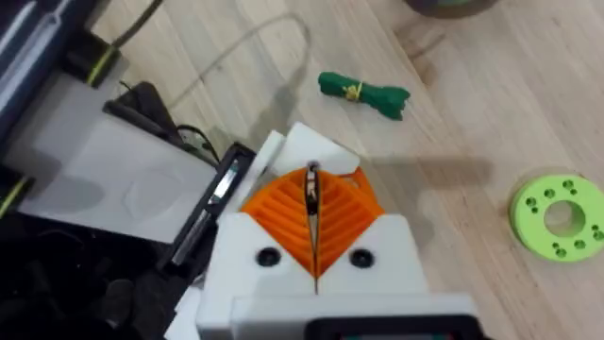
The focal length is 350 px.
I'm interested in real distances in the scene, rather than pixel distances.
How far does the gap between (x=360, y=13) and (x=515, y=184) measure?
257 millimetres

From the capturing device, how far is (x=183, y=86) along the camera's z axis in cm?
44.1

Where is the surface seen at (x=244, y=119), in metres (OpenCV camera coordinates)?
(-0.076, -0.056, 0.426)

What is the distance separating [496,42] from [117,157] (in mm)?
383

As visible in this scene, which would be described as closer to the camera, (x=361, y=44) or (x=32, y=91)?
(x=32, y=91)

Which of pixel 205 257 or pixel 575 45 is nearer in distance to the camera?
pixel 205 257

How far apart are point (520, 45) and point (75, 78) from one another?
0.406m

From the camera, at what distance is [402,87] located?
391mm

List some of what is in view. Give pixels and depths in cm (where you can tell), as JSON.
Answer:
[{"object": "dark-green vegetable", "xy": [363, 93], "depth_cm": 37.9}, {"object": "lime-green ring", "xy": [559, 216]}]

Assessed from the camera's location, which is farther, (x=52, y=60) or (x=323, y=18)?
(x=323, y=18)

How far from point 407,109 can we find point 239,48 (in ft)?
0.709

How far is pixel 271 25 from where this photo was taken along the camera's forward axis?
41.9 centimetres

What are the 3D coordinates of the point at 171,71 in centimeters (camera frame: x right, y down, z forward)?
(-17.4, -12.1, 44.4)

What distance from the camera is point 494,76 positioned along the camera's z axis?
14.72 inches

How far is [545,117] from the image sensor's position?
1.198 ft

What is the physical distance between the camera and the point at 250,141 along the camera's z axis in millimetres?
424

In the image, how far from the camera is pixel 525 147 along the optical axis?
369 millimetres

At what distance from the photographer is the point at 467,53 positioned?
1.242 ft
